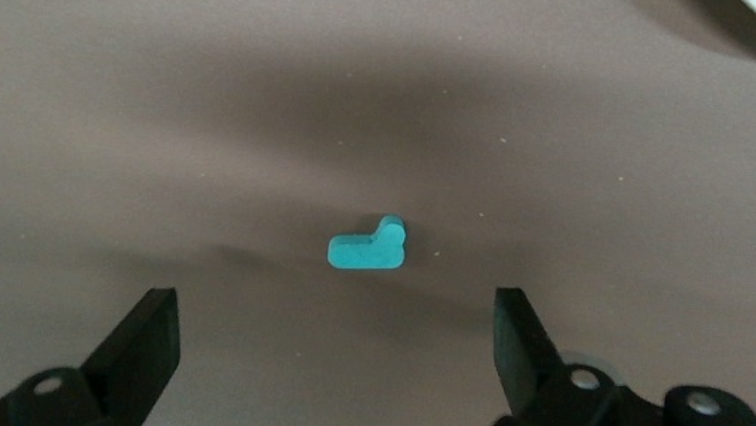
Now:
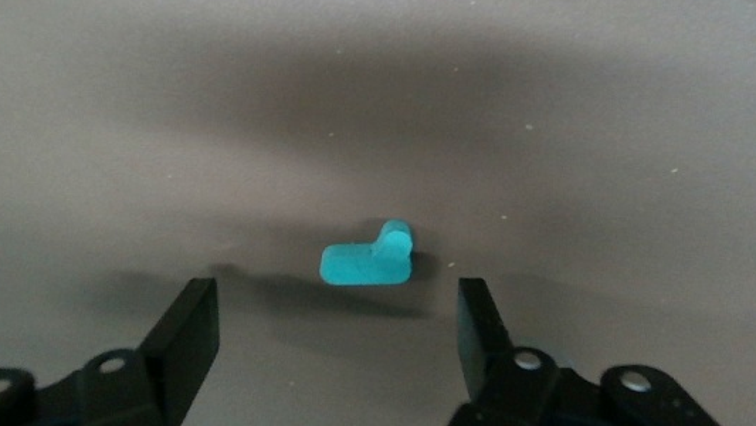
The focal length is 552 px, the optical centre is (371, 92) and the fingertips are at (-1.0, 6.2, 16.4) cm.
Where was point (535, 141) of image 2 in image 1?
[508, 152]
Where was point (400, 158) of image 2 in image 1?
[395, 163]
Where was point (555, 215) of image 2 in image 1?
[525, 213]
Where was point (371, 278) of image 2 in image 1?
[371, 262]
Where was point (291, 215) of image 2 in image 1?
[295, 207]
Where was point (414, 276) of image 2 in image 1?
[407, 261]
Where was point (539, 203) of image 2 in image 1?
[512, 204]
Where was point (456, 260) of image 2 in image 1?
[441, 250]
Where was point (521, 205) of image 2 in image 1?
[496, 205]
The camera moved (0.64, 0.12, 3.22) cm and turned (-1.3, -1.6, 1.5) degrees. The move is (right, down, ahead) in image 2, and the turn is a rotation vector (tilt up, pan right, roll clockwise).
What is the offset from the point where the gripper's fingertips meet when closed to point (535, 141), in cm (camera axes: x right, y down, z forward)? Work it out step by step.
Same point in image 1: (508, 152)
Lens distortion: small
With the camera's turn undone = (508, 152) rotated by (1.3, 1.6, -1.5) degrees = (526, 136)
Shift in x = 526 - 535 = -9 px, too small to triangulate
Depth by eye: about 15.3 cm
Right of the camera = (x - centre x) * depth / focal length = (535 - 371) * 15.3 / 552 = 4.5 cm
Down from the camera = (y - centre y) * depth / focal length = (141 - 92) * 15.3 / 552 = 1.4 cm
From the fingertips = (right, down, depth) - fingertips = (4.5, 1.4, 15.3) - (-1.0, 6.2, 16.4) = (5.5, -4.8, -1.1) cm
Would closing now pinch that exact spot? no
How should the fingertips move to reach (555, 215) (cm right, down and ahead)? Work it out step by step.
Same point in image 1: (525, 213)
Lens distortion: small
With the camera's turn undone = (525, 213) rotated by (1.3, 1.6, -1.5) degrees = (544, 197)
Shift in y = 197 - 215 = -18 px
Pixels from centre = 197 - 92 = 105 px
Depth = (focal length * move down - pixels from centre * move ahead) / shift = (552 * 0.12 - 105 * 3.22) / (-18) = (66.24 - 338.1) / (-18) = -271.86 / (-18) = 15.1 cm
Right of the camera = (x - centre x) * depth / focal length = (555 - 371) * 15.1 / 552 = 5.0 cm
Down from the camera = (y - centre y) * depth / focal length = (215 - 92) * 15.1 / 552 = 3.4 cm
From the fingertips = (right, down, depth) - fingertips = (5.0, 3.4, 15.1) - (-1.0, 6.2, 16.4) = (6.0, -2.8, -1.3) cm
Would closing now pinch that exact spot? no
